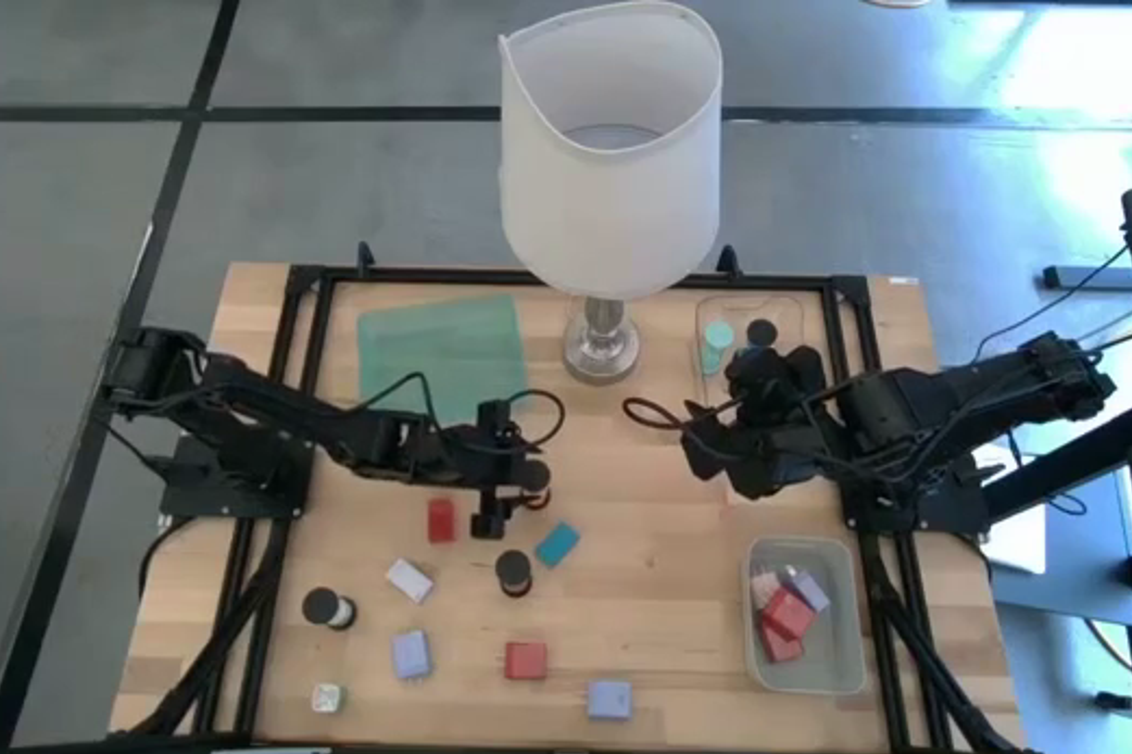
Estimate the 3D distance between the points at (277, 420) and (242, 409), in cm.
3.5
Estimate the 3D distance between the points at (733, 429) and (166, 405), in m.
0.574
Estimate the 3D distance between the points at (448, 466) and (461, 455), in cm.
1.9
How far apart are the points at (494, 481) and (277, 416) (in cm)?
26.2
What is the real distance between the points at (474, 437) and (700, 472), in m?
0.255
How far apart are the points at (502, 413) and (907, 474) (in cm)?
52.5
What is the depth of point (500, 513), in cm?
88.3
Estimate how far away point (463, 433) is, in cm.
78.4
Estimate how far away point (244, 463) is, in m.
0.888
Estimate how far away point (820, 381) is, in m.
0.763
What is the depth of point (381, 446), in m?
0.792
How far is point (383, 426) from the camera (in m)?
0.800
